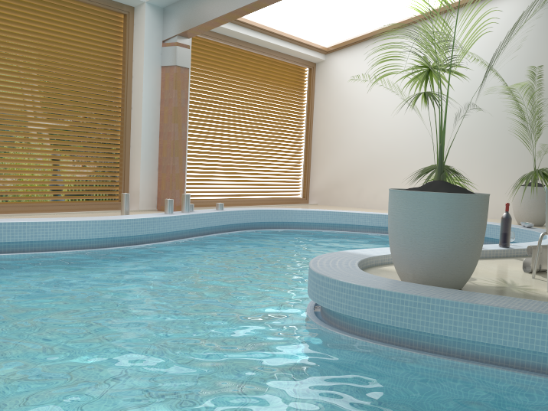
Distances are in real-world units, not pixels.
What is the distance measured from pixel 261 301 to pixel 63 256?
2740mm

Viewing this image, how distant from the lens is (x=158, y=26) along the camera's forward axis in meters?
10.2

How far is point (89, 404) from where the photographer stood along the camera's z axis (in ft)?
9.09

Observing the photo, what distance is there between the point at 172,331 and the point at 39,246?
3633mm

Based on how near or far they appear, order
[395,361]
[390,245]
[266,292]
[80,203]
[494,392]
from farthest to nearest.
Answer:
[80,203], [266,292], [390,245], [395,361], [494,392]

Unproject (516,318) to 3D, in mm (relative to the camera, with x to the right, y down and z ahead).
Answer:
(1259, 585, 3508)

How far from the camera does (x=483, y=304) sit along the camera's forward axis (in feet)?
11.8

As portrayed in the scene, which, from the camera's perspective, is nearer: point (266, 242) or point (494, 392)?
point (494, 392)

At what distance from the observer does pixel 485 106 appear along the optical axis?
41.3 ft

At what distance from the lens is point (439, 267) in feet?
14.1

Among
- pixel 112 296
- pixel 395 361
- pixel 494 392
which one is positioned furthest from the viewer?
pixel 112 296

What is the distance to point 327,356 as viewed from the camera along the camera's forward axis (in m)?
3.67

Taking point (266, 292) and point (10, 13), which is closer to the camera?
point (266, 292)

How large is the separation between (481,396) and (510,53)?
10.5 m

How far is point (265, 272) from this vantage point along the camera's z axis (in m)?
6.49

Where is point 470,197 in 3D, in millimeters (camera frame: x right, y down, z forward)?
(1231, -47, 4255)

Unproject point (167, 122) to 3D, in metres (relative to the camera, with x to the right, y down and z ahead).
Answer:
(-1.61, -1.26, 10.31)

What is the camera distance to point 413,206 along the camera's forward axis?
431 cm

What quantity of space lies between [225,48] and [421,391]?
1006 cm

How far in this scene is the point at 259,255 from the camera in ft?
25.5

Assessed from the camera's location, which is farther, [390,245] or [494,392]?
[390,245]

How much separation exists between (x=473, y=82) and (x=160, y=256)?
790 cm

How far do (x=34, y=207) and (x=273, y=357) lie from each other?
20.3 ft
